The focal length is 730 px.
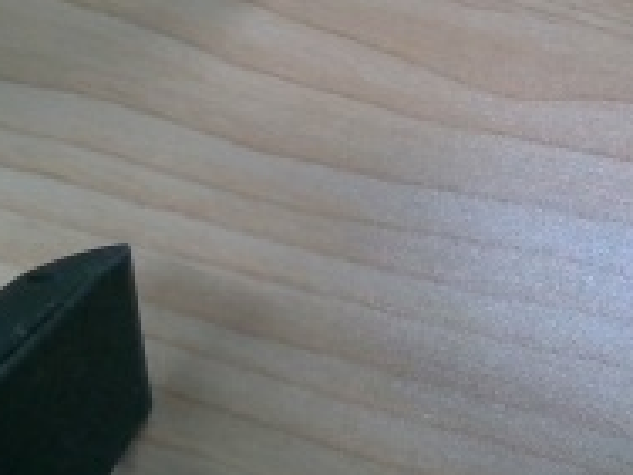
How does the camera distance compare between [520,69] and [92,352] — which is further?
[520,69]

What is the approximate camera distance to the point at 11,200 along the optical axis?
117 mm

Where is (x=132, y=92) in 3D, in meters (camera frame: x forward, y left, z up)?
(0.123, 0.029, 0.024)

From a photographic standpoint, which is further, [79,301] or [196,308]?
[196,308]

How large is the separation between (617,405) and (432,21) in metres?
0.069

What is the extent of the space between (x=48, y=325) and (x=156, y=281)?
4.0cm

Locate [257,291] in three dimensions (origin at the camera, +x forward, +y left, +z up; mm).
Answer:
(106, 8, -8)

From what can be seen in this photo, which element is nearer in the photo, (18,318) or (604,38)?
(18,318)

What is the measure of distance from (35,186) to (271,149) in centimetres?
3.6

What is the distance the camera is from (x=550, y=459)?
0.297 ft

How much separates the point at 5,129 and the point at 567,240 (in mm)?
89

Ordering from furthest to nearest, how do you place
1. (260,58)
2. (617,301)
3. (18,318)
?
1. (260,58)
2. (617,301)
3. (18,318)

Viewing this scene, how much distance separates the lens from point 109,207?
11.5cm

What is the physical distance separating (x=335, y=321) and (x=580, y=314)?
0.112 ft

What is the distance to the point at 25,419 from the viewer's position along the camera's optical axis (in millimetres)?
64

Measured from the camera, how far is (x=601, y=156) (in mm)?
107

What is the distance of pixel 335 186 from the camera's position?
0.111 metres

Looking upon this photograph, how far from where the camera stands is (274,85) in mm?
121

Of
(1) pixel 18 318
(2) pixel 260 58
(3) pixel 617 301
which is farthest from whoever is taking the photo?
(2) pixel 260 58

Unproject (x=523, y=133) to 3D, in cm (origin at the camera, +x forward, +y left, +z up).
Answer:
(11.0, -3.2, 1.6)

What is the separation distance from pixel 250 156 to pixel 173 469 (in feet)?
0.152

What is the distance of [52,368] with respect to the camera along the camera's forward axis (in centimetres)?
6.8

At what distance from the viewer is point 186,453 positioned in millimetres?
98
